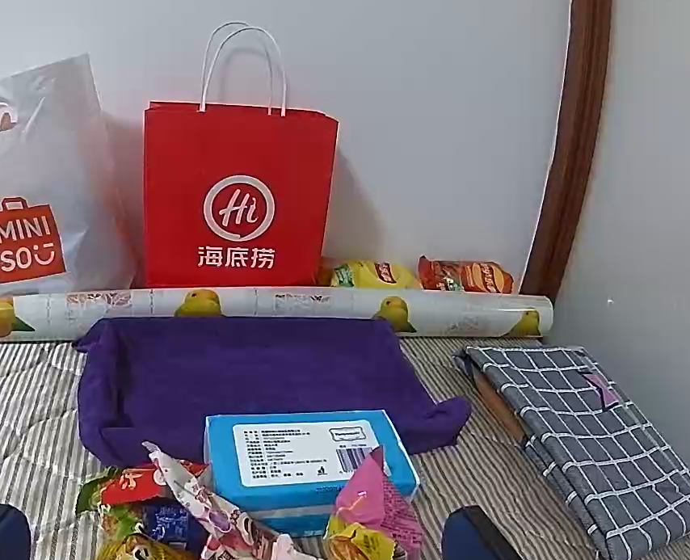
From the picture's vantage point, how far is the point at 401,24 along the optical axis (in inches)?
26.64

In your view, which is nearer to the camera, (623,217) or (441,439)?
(441,439)

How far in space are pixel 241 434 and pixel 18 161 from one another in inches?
14.70

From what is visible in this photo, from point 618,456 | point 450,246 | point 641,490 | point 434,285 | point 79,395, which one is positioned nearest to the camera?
point 79,395

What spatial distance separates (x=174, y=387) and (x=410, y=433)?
9.60 inches

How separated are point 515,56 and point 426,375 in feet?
1.832

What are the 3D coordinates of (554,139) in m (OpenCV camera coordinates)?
(0.397, -0.270, 0.846)

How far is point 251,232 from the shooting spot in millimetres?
603

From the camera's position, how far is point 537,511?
1.393ft

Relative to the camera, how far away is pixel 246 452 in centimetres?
34.4

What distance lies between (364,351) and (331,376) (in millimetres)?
64

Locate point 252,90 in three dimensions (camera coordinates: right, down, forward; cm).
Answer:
(-11.6, -26.6, 65.0)

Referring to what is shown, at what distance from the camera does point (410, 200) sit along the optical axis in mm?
798

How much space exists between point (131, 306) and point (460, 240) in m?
0.566

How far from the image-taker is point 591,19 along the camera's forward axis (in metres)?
0.723

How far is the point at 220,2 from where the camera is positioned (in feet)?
1.911

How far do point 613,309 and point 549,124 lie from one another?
13.35 inches

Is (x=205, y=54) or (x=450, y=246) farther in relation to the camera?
(x=450, y=246)

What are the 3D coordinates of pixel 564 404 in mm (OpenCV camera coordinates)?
(278, 139, 562)

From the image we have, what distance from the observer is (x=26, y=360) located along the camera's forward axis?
477 millimetres

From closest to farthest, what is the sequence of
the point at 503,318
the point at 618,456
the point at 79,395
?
the point at 79,395, the point at 618,456, the point at 503,318

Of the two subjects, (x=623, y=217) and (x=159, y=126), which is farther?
(x=623, y=217)

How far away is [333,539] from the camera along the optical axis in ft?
0.940
